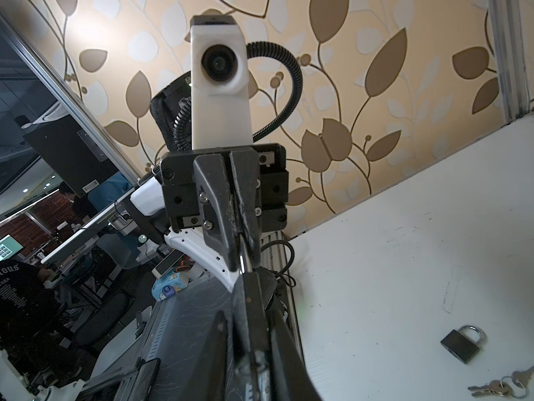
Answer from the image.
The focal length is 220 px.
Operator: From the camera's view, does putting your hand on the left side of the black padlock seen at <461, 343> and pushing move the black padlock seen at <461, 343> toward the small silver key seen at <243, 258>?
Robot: No.
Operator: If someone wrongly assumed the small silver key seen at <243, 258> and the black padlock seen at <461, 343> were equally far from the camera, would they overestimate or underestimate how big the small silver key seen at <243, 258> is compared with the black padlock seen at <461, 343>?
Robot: Overestimate.
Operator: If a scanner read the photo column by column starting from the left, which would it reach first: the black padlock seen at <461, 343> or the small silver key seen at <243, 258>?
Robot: The small silver key.
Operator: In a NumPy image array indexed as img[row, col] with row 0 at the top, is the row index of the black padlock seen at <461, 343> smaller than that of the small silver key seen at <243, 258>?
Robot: No.
